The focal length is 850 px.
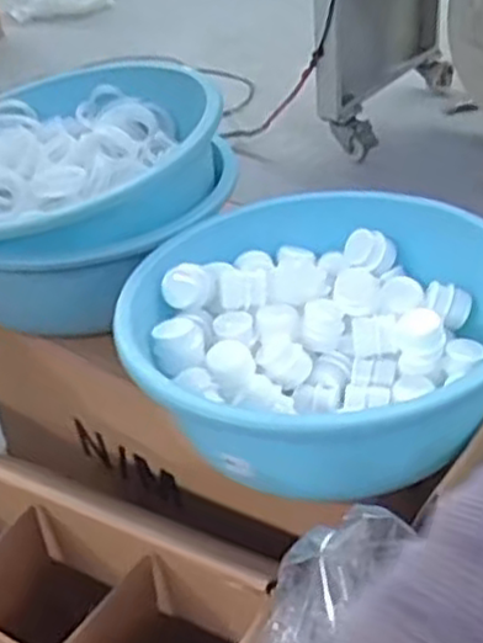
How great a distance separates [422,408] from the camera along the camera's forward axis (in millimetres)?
618

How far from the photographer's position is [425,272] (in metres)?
0.850

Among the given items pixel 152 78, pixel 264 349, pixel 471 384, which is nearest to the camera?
pixel 471 384

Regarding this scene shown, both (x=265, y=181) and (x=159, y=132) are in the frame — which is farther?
(x=265, y=181)

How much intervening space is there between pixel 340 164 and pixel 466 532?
5.612ft

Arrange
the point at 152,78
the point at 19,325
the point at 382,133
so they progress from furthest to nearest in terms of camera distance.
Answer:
the point at 382,133, the point at 152,78, the point at 19,325

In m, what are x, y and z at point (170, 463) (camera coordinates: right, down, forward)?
(-0.069, 0.141, 0.845)

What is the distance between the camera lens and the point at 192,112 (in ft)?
3.465

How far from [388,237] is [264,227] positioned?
129 millimetres

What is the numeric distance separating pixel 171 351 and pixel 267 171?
1.141 meters

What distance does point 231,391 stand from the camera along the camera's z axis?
2.412ft

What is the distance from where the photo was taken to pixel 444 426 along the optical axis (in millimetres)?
641

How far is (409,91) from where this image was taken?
80.65 inches

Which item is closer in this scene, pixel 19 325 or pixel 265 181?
pixel 19 325

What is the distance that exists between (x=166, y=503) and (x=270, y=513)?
0.500 ft

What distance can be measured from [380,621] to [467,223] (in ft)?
2.136

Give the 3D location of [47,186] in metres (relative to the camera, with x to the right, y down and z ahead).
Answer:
(-0.204, -0.143, 0.931)

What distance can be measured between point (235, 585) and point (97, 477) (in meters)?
0.374

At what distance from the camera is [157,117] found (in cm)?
103.7

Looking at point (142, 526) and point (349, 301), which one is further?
point (349, 301)

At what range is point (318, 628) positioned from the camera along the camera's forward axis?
0.562 meters

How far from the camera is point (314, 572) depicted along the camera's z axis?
55.6cm

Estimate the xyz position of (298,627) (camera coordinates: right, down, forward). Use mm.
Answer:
(38, 204, 560)
